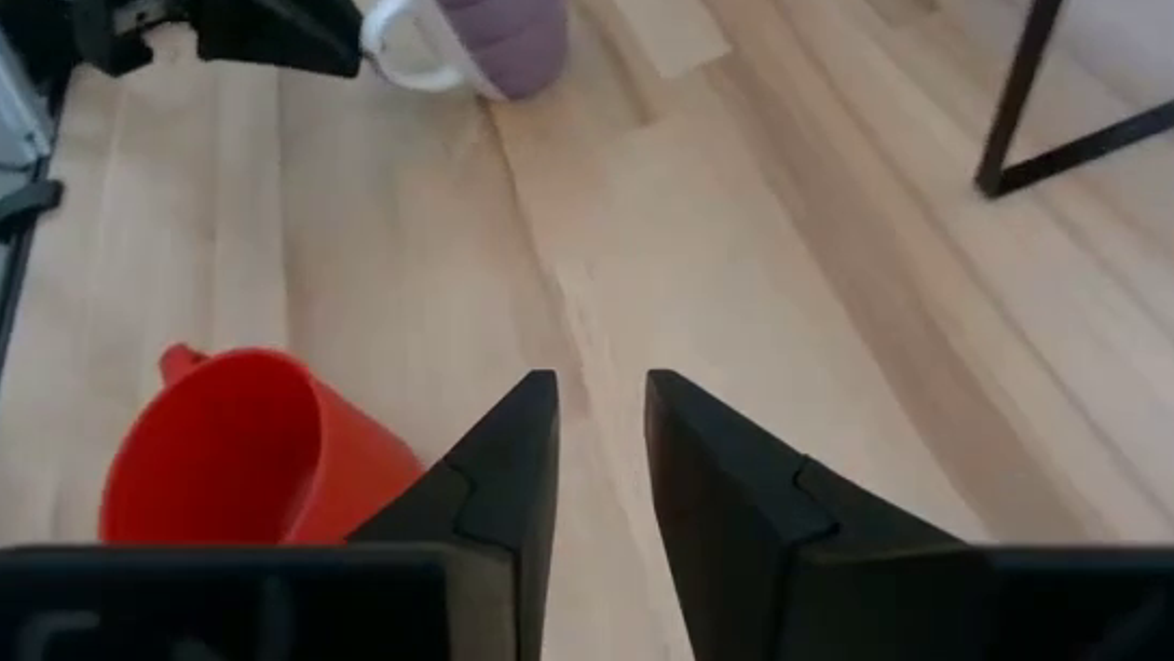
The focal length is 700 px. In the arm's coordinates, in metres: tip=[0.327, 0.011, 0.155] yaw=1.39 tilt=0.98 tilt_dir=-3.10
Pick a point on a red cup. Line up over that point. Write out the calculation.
Red cup: at (255, 463)
Going straight down, the gripper lands at: (726, 587)
Offset right in the image ≈ -0.176 m
Offset up in the image ≈ 0.048 m
Image right, in the arm's axes = (cos(yaw), sin(yaw)) = (cos(1.39), sin(1.39)) = (0.180, 0.984)
Image up, in the arm's axes = (-sin(yaw), cos(yaw)) = (-0.984, 0.180)
Move = offset right × image right + offset up × image up = -0.176 × (0.180, 0.984) + 0.048 × (-0.984, 0.180) = (-0.079, -0.165) m
Goal = tip + move = (0.327, 0.011) + (-0.079, -0.165) = (0.248, -0.154) m
Length of the move = √((-0.079)² + (-0.165)²) = 0.183 m
Lined up before moving (within 0.02 m)? 0.183 ≥ 0.02, so no
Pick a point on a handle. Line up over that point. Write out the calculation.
Handle: at (393, 5)
Going straight down, the gripper lands at: (726, 587)
Offset right in the image ≈ -0.117 m
Offset up in the image ≈ 0.258 m
Image right, in the arm's axes = (cos(yaw), sin(yaw)) = (cos(1.39), sin(1.39)) = (0.180, 0.984)
Image up, in the arm's axes = (-sin(yaw), cos(yaw)) = (-0.984, 0.180)
Move = offset right × image right + offset up × image up = -0.117 × (0.180, 0.984) + 0.258 × (-0.984, 0.180) = (-0.275, -0.069) m
Goal = tip + move = (0.327, 0.011) + (-0.275, -0.069) = (0.052, -0.058) m
Length of the move = √((-0.275)² + (-0.069)²) = 0.284 m
Lined up before moving (within 0.02 m)? 0.284 ≥ 0.02, so no
